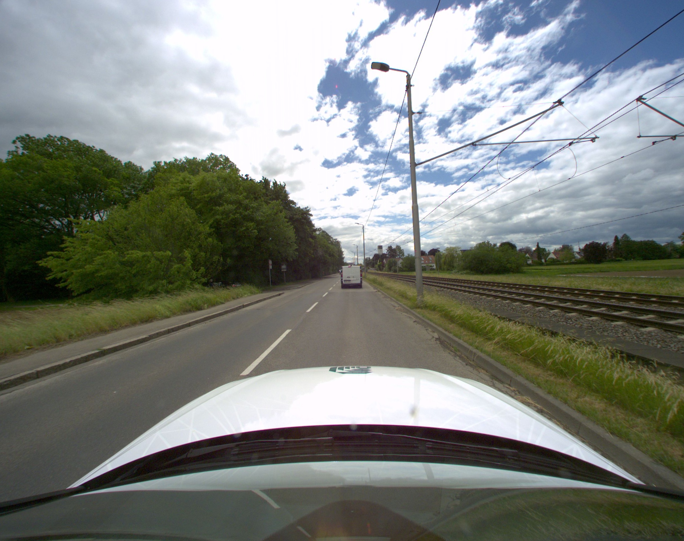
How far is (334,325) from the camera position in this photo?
7223 millimetres

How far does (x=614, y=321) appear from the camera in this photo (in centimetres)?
655

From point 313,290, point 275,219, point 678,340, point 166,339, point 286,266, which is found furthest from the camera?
point 286,266

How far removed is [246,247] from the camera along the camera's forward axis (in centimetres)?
2650

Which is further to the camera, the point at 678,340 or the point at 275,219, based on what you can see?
the point at 275,219

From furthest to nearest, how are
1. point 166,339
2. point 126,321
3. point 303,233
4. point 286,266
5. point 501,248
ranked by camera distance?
1. point 501,248
2. point 303,233
3. point 286,266
4. point 126,321
5. point 166,339

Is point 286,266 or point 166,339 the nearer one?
point 166,339

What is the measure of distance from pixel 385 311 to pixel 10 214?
49104mm

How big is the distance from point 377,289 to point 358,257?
54809mm

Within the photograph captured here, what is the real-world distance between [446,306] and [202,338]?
6.46 meters

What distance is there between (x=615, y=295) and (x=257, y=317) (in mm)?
15019

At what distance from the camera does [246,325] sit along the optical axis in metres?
7.93

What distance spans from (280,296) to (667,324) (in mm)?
16871

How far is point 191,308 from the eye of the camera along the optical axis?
11.4 m

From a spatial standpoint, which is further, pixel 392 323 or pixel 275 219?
pixel 275 219

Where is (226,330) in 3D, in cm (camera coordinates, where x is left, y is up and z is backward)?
(346, -176, -737)

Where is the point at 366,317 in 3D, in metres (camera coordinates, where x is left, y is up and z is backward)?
(-0.65, -1.55, -8.26)

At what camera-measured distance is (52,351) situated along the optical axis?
5679mm

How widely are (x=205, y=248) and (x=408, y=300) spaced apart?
1924cm

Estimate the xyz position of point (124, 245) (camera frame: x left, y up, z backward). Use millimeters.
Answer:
(14497, 1521, -16724)

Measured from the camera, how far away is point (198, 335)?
707cm

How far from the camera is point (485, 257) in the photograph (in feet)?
210

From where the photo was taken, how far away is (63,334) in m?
6.48
